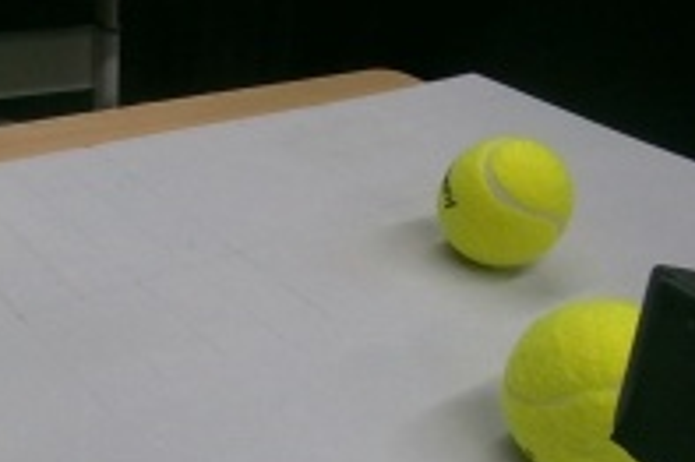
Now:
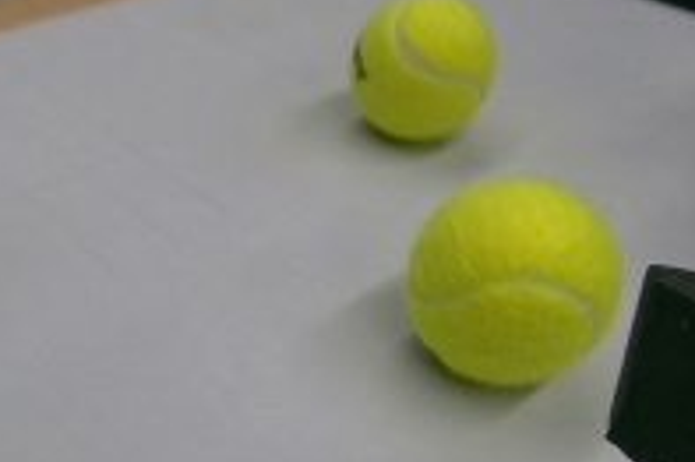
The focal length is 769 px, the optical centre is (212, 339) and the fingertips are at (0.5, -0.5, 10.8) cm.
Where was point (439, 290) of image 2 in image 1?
[540, 393]
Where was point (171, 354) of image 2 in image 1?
[278, 433]
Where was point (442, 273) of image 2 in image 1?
[544, 377]
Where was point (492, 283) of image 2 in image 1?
[592, 389]
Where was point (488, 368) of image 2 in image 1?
out of view
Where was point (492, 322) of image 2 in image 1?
[591, 425]
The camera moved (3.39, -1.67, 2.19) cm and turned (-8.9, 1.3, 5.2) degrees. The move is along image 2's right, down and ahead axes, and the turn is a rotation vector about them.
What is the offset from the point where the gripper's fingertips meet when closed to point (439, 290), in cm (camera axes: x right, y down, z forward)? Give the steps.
In image 1: (540, 393)
Lens distortion: small
Corrected for the turn = (540, 393) rotated by (8.9, -1.3, -5.2) degrees = (519, 244)
Parallax in x = 519 - 439 = 80 px
Pixels from centre = 519 - 212 = 307 px
Depth = (focal length * move right - pixels from centre * move ahead) / parallax = (769 * 3.39 - 307 * 2.19) / 80 = (2606.91 - 672.33) / 80 = 1934.58 / 80 = 24.2 cm
Right of the camera = (x - centre x) * depth / focal length = (439 - 212) * 24.2 / 769 = 7.1 cm
Down from the camera = (y - centre y) * depth / focal length = (290 - 339) * 24.2 / 769 = -1.5 cm
Offset = (right, down, depth) - fingertips = (7.1, -1.5, 24.2) - (0.5, -0.5, 10.8) = (6.6, -1.0, 13.4) cm
If I closed now, would that point be between the fingertips? no
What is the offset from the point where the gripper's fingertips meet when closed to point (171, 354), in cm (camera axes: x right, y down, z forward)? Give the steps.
In image 1: (278, 433)
Lens distortion: small
Corrected for the turn = (278, 433) rotated by (8.9, -1.3, -5.2) degrees = (263, 308)
Parallax in x = 263 - 171 = 92 px
Pixels from centre = 263 - 212 = 51 px
Depth = (focal length * move right - pixels from centre * move ahead) / parallax = (769 * 3.39 - 51 * 2.19) / 92 = (2606.91 - 111.69) / 92 = 2495.22 / 92 = 27.1 cm
Right of the camera = (x - centre x) * depth / focal length = (171 - 212) * 27.1 / 769 = -1.4 cm
Down from the camera = (y - centre y) * depth / focal length = (354 - 339) * 27.1 / 769 = 0.5 cm
Offset = (right, down, depth) - fingertips = (-1.4, 0.5, 27.1) - (0.5, -0.5, 10.8) = (-1.9, 1.0, 16.3) cm
If I closed now, would that point be between the fingertips? no
